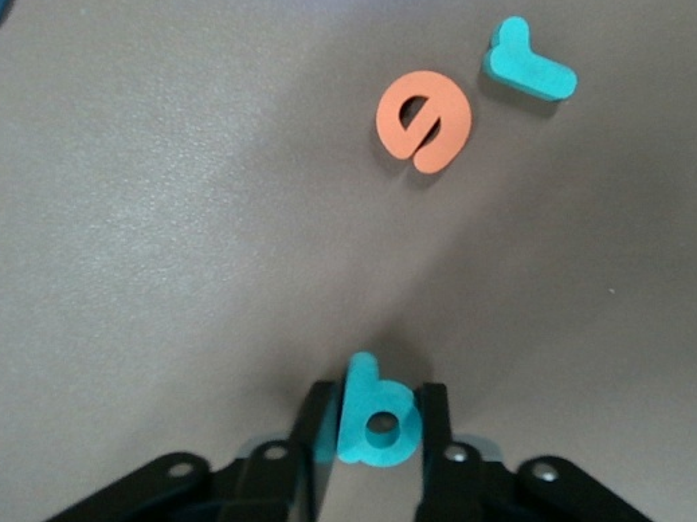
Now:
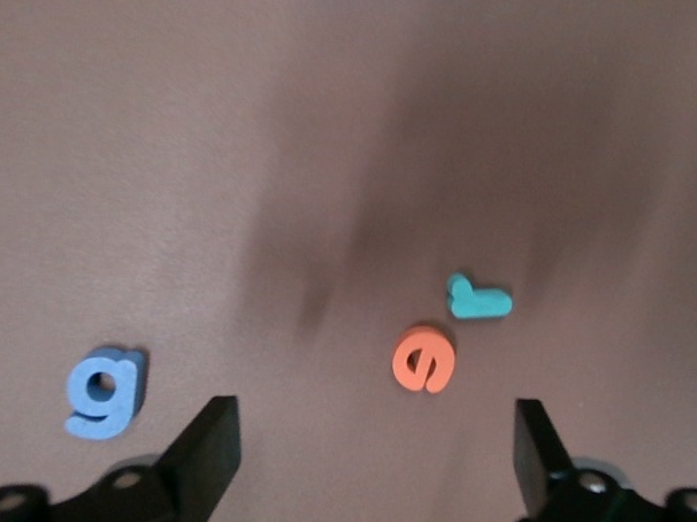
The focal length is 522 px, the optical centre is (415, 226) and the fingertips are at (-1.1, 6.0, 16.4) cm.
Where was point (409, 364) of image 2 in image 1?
[402, 114]
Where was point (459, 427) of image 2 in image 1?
[439, 245]
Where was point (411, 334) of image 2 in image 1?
[419, 71]
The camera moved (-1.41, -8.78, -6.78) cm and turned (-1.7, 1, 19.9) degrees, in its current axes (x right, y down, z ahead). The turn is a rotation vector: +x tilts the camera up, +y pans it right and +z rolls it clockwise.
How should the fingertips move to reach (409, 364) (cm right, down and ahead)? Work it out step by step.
Match in image 1: (402, 114)
Lens distortion: small
With the camera's turn undone = (402, 114) rotated by (1.7, -1, -19.9) degrees = (353, 111)
Parallax in y = 111 − 364 = -253 px
Pixels from centre = 111 − 226 = -115 px
Depth = (focal length × move down − pixels from centre × move ahead) ÷ parallax = (522 × (-8.78) − (-115) × (-6.78)) ÷ (-253) = (-4583.16 − 779.7) ÷ (-253) = -5362.86 ÷ (-253) = 21.2 cm
Right of the camera = (x − centre x) × depth ÷ focal length = (409 − 415) × 21.2 ÷ 522 = -0.2 cm
Down from the camera = (y − centre y) × depth ÷ focal length = (364 − 226) × 21.2 ÷ 522 = 5.6 cm
Offset = (right, down, depth) − fingertips = (-0.2, 5.6, 21.2) − (-1.1, 6.0, 16.4) = (0.9, -0.4, 4.8) cm
Between the fingers? no
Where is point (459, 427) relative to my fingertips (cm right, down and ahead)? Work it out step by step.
Match in image 1: (439, 245)
Lens distortion: small
With the camera's turn undone = (439, 245) rotated by (1.7, -1, -19.9) degrees = (432, 222)
Parallax in y = 222 − 427 = -205 px
Pixels from centre = 222 − 226 = -4 px
Depth = (focal length × move down − pixels from centre × move ahead) ÷ parallax = (522 × (-8.78) − (-4) × (-6.78)) ÷ (-205) = (-4583.16 − 27.12) ÷ (-205) = -4610.28 ÷ (-205) = 22.5 cm
Right of the camera = (x − centre x) × depth ÷ focal length = (459 − 415) × 22.5 ÷ 522 = 1.9 cm
Down from the camera = (y − centre y) × depth ÷ focal length = (427 − 226) × 22.5 ÷ 522 = 8.7 cm
Offset = (right, down, depth) − fingertips = (1.9, 8.7, 22.5) − (-1.1, 6.0, 16.4) = (3.0, 2.7, 6.1) cm
Between the fingers? no
